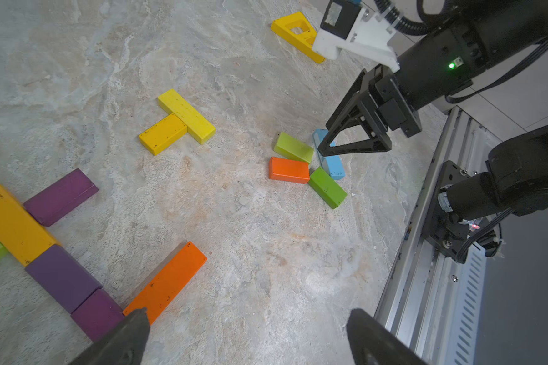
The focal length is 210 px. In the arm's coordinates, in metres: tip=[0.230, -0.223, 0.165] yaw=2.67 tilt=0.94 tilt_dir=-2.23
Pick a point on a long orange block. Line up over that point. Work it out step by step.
Long orange block: pixel (166, 282)
Going straight down, the gripper lands at: (214, 309)
Gap right in the image ~ -0.052 m
Gap up in the image ~ 0.023 m
Image right, in the arm's axes = (cos(yaw), sin(yaw)) = (cos(2.67), sin(2.67)) = (-0.891, 0.454)
Image up, in the arm's axes = (-sin(yaw), cos(yaw)) = (-0.454, -0.891)
Move = gap right * image right + gap up * image up = -0.052 * (-0.891, 0.454) + 0.023 * (-0.454, -0.891) = (0.036, -0.044) m
Goal = tip + move = (0.230, -0.223) + (0.036, -0.044) = (0.266, -0.267) m
Length of the move = sqrt(0.036**2 + (-0.044)**2) = 0.057 m
Already lined up (within 0.02 m)? 0.057 >= 0.02, so no
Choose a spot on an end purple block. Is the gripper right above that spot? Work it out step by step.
End purple block: pixel (97, 313)
Going straight down, the gripper lands at: (214, 309)
Gap right in the image ~ -0.109 m
Gap up in the image ~ -0.003 m
Image right, in the arm's axes = (cos(yaw), sin(yaw)) = (cos(2.67), sin(2.67)) = (-0.891, 0.454)
Image up, in the arm's axes = (-sin(yaw), cos(yaw)) = (-0.454, -0.891)
Move = gap right * image right + gap up * image up = -0.109 * (-0.891, 0.454) + (-0.003) * (-0.454, -0.891) = (0.098, -0.047) m
Goal = tip + move = (0.230, -0.223) + (0.098, -0.047) = (0.328, -0.270) m
Length of the move = sqrt(0.098**2 + (-0.047)**2) = 0.109 m
Lined up (within 0.02 m)? 0.109 >= 0.02, so no
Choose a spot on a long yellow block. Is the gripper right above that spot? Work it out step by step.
Long yellow block: pixel (186, 115)
Going straight down, the gripper lands at: (214, 309)
Gap right in the image ~ -0.057 m
Gap up in the image ~ 0.231 m
Image right, in the arm's axes = (cos(yaw), sin(yaw)) = (cos(2.67), sin(2.67)) = (-0.891, 0.454)
Image up, in the arm's axes = (-sin(yaw), cos(yaw)) = (-0.454, -0.891)
Move = gap right * image right + gap up * image up = -0.057 * (-0.891, 0.454) + 0.231 * (-0.454, -0.891) = (-0.054, -0.232) m
Goal = tip + move = (0.230, -0.223) + (-0.054, -0.232) = (0.176, -0.455) m
Length of the move = sqrt((-0.054)**2 + (-0.232)**2) = 0.238 m
Lined up (within 0.02 m)? 0.238 >= 0.02, so no
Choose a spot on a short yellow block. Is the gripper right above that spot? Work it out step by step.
Short yellow block: pixel (162, 132)
Going straight down, the gripper lands at: (214, 309)
Gap right in the image ~ -0.084 m
Gap up in the image ~ 0.196 m
Image right, in the arm's axes = (cos(yaw), sin(yaw)) = (cos(2.67), sin(2.67)) = (-0.891, 0.454)
Image up, in the arm's axes = (-sin(yaw), cos(yaw)) = (-0.454, -0.891)
Move = gap right * image right + gap up * image up = -0.084 * (-0.891, 0.454) + 0.196 * (-0.454, -0.891) = (-0.014, -0.213) m
Goal = tip + move = (0.230, -0.223) + (-0.014, -0.213) = (0.216, -0.436) m
Length of the move = sqrt((-0.014)**2 + (-0.213)**2) = 0.213 m
Lined up (within 0.02 m)? 0.213 >= 0.02, so no
